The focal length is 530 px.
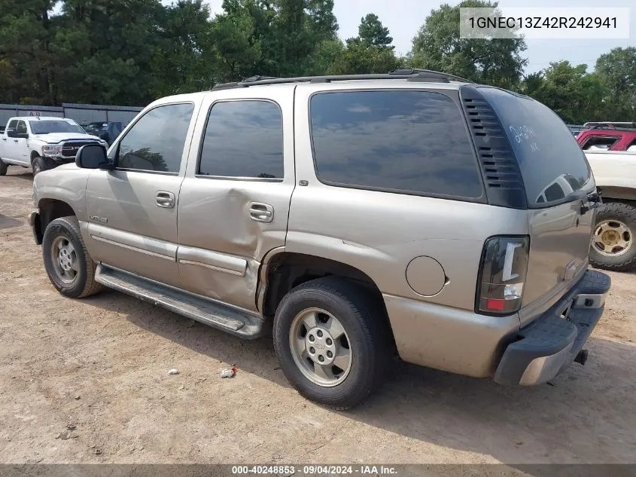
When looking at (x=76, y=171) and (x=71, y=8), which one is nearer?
(x=76, y=171)

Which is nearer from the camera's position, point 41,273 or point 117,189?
point 117,189

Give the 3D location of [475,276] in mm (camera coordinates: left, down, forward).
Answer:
(-772, 188, 2598)

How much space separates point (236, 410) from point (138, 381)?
2.61 feet

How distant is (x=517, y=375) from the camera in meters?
2.64

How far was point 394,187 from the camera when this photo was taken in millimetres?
2900

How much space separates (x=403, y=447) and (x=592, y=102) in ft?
199

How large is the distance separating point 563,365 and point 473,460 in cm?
70

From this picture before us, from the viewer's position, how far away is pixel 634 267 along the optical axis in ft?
21.5

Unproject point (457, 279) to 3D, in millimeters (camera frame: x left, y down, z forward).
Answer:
(-696, 203, 2646)

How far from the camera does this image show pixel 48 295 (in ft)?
17.2

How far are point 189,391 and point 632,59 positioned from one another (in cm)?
8411

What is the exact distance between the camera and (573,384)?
368cm

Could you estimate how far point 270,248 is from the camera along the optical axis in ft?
10.9

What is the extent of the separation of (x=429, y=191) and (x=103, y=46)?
34.7 m

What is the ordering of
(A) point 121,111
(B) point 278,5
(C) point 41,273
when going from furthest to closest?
(B) point 278,5
(A) point 121,111
(C) point 41,273

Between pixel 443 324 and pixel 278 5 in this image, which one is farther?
pixel 278 5

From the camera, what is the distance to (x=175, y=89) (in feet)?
129

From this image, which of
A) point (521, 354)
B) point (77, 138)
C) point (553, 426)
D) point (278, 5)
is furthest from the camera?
point (278, 5)

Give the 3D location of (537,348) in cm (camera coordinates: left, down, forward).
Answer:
(-109, 54, 262)

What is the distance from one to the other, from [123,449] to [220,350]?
4.32 feet

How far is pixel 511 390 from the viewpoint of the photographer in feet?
11.8

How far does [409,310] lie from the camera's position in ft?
9.29
